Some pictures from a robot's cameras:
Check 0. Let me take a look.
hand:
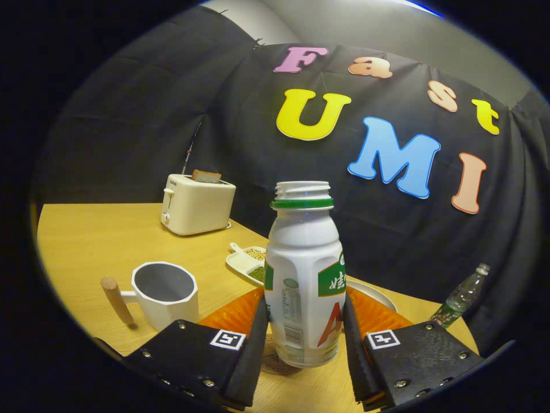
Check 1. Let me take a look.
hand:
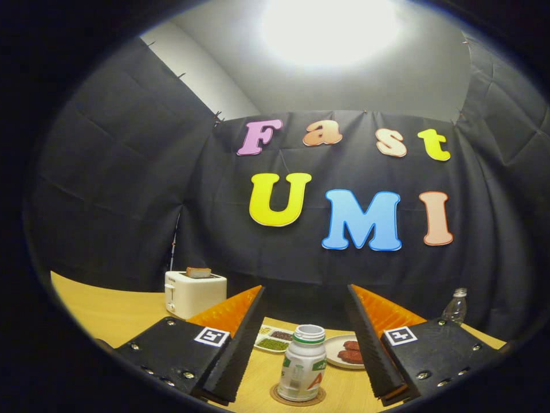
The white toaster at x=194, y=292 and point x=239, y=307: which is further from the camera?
the white toaster at x=194, y=292
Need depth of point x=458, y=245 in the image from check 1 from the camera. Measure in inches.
roughly 19.2 inches
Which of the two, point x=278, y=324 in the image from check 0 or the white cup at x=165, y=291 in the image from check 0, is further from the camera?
the white cup at x=165, y=291 in the image from check 0
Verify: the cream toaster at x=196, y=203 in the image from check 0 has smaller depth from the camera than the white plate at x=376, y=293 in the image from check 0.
nope
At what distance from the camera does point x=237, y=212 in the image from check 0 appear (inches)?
roughly 32.0 inches
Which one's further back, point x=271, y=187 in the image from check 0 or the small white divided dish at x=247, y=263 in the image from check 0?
point x=271, y=187 in the image from check 0
